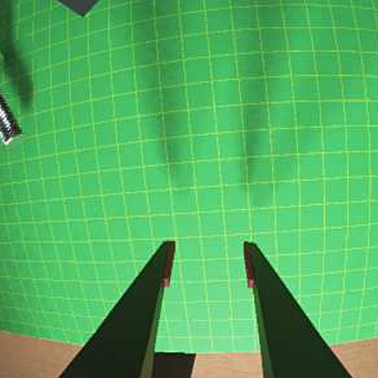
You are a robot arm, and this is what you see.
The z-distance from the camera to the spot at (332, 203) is eleven centimetres.
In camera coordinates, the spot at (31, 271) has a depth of fourteen centimetres.
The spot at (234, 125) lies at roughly eleven centimetres from the camera.
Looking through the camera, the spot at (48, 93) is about twelve centimetres away.
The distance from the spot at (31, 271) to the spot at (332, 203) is fourteen centimetres.
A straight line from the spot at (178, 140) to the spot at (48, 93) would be six centimetres long.
